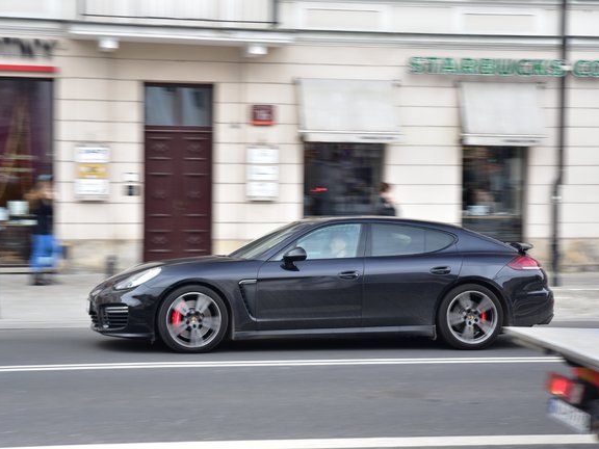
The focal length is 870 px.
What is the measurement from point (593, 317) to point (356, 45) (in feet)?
22.3

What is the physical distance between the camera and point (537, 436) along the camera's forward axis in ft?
18.9

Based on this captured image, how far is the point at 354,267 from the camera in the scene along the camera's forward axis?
8817mm

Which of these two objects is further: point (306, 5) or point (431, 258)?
point (306, 5)

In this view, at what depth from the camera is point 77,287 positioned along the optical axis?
1394 centimetres

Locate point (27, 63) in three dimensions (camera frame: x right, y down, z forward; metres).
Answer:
(-4.73, -2.79, 15.02)

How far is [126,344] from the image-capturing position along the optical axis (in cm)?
917

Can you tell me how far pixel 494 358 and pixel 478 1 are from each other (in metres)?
9.56

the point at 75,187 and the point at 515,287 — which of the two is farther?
the point at 75,187

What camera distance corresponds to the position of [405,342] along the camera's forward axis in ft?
31.2

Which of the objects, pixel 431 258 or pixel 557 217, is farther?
pixel 557 217

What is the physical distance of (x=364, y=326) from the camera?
881 cm

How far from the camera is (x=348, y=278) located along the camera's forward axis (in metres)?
8.75

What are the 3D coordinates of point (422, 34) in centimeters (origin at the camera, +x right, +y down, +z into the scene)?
(229, -353, 1611)

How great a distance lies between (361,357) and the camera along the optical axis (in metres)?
8.59

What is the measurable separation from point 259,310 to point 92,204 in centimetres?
763

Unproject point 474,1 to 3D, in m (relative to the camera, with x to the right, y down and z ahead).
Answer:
(3.29, -4.19, 16.31)

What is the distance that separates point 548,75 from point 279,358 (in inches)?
403

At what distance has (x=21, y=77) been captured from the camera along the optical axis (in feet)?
49.7

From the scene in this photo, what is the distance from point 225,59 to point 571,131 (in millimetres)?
6740

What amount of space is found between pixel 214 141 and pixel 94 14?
3.04 metres
